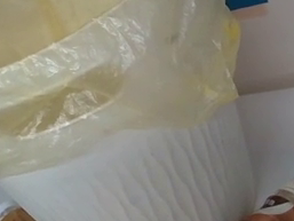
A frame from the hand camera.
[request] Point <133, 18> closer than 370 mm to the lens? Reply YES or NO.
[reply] YES
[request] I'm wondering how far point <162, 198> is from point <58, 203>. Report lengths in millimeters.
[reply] 79 mm
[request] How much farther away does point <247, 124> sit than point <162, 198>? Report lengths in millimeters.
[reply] 208 mm
